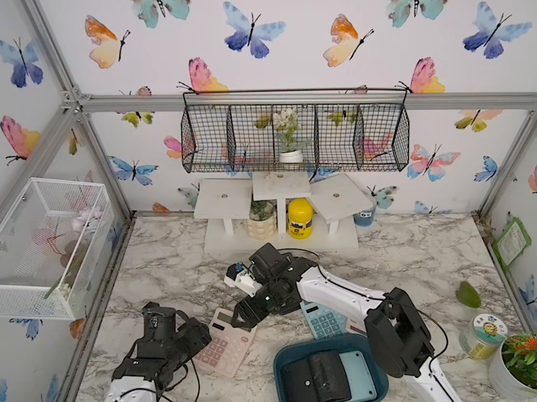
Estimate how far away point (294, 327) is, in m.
0.977
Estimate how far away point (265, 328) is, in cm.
97.5
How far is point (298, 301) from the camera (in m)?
0.757
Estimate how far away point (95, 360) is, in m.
0.922
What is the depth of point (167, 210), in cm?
126.3
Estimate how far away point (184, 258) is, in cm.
112.3
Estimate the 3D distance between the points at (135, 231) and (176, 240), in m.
0.138
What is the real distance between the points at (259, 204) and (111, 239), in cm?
49.6
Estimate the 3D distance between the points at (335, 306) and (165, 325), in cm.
31.2
